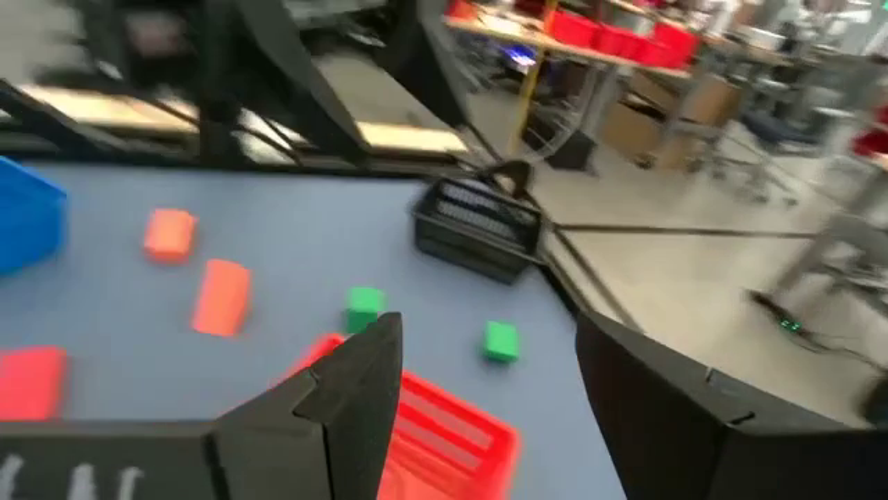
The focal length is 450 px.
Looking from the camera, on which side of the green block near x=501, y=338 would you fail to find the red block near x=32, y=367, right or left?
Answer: right
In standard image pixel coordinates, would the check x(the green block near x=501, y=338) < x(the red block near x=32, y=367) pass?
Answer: no
